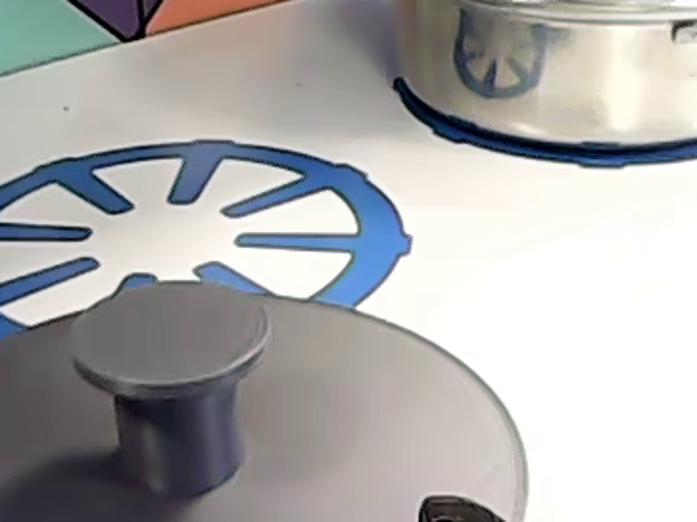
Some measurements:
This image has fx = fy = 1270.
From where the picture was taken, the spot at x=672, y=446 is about 18.0 centimeters away.
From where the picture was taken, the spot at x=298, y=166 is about 27.8 centimeters away.
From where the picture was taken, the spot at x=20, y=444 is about 17.8 centimeters away.
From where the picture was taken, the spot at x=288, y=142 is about 29.2 centimeters away.
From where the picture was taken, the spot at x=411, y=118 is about 30.4 centimeters away.
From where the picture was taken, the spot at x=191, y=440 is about 16.2 centimeters away.
